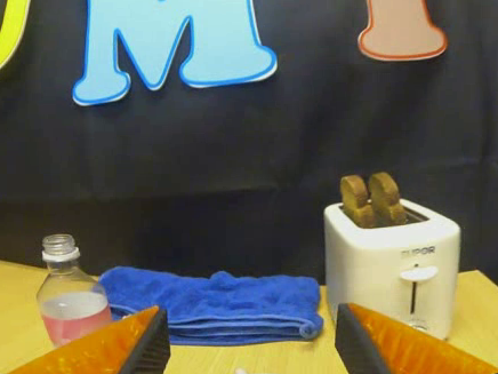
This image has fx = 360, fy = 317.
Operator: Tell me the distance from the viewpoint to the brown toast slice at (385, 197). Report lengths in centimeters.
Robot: The brown toast slice at (385, 197) sits about 40.0 cm away.
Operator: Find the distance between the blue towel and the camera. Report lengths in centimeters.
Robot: Close to 43.2 cm.
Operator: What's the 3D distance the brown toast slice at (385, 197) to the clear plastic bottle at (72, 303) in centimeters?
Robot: Straight line: 34.6 cm.
